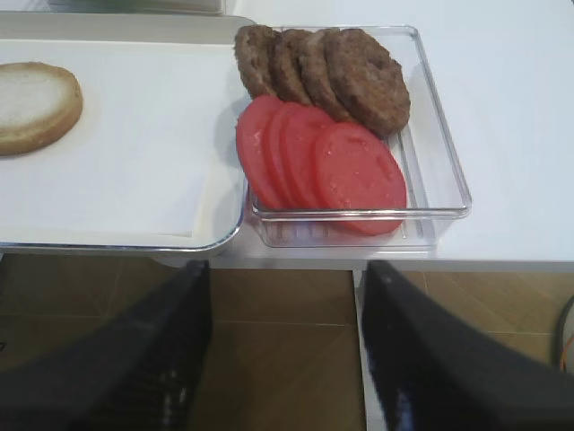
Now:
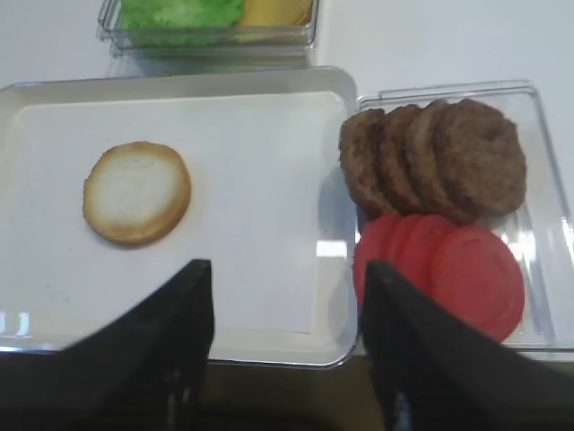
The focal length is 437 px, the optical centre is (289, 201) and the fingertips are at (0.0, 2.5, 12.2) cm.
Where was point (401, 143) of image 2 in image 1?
[295, 51]
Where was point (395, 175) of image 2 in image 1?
[287, 70]
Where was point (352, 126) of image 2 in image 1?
[249, 27]
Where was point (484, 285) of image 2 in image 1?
[368, 180]
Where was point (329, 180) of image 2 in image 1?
[228, 110]
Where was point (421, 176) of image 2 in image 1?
[311, 73]
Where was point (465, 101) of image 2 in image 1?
[355, 28]
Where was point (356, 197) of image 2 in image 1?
[247, 80]
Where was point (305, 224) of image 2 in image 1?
[199, 144]
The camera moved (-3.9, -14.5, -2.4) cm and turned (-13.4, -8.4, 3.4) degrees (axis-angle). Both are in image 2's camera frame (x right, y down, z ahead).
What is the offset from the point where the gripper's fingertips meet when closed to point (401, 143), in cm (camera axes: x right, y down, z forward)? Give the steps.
Same point in image 1: (295, 51)
Lens distortion: small
Without the rotation = (295, 51) rotated by (13.4, 8.4, -3.4) degrees = (351, -81)
Parallax in y = -81 − 143 = -224 px
Pixels from centre = -81 − 201 = -282 px
Depth = (focal length × move down − pixels from centre × move ahead) ÷ parallax = (437 × (-14.5) − (-282) × (-2.4)) ÷ (-224) = (-6336.5 − 676.8) ÷ (-224) = -7013.3 ÷ (-224) = 31.3 cm
Right of the camera = (x − centre x) × depth ÷ focal length = (401 − 289) × 31.3 ÷ 437 = 8.0 cm
Down from the camera = (y − centre y) × depth ÷ focal length = (143 − 201) × 31.3 ÷ 437 = -4.2 cm
From the fingertips = (right, down, depth) − fingertips = (8.0, -4.2, 31.3) − (0.0, 2.5, 12.2) = (8.0, -6.7, 19.1) cm
Between the fingers? no
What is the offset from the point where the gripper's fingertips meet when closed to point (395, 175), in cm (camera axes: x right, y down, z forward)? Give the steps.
Same point in image 1: (287, 70)
Lens distortion: small
Without the rotation = (287, 70) rotated by (13.4, 8.4, -3.4) degrees = (343, -56)
Parallax in y = -56 − 175 = -231 px
Pixels from centre = -56 − 201 = -257 px
Depth = (focal length × move down − pixels from centre × move ahead) ÷ parallax = (437 × (-14.5) − (-257) × (-2.4)) ÷ (-231) = (-6336.5 − 616.8) ÷ (-231) = -6953.3 ÷ (-231) = 30.1 cm
Right of the camera = (x − centre x) × depth ÷ focal length = (395 − 289) × 30.1 ÷ 437 = 7.3 cm
Down from the camera = (y − centre y) × depth ÷ focal length = (175 − 201) × 30.1 ÷ 437 = -1.8 cm
From the fingertips = (right, down, depth) − fingertips = (7.3, -1.8, 30.1) − (0.0, 2.5, 12.2) = (7.3, -4.3, 17.9) cm
Between the fingers? no
